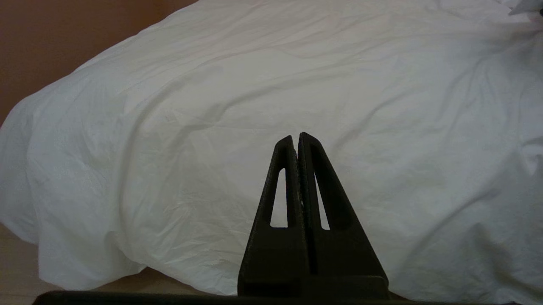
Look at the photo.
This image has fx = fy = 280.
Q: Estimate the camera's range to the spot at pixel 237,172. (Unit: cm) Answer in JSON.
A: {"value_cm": 44.9}
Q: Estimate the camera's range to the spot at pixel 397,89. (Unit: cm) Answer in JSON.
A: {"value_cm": 43.6}
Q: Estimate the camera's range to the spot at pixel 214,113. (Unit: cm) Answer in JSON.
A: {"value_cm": 45.7}
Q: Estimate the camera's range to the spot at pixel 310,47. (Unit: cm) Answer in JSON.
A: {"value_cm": 54.1}
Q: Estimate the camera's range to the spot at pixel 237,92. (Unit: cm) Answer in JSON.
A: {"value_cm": 46.2}
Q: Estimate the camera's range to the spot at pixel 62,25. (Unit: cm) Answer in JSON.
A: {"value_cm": 146.7}
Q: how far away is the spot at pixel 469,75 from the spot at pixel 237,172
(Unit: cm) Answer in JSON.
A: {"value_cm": 40.0}
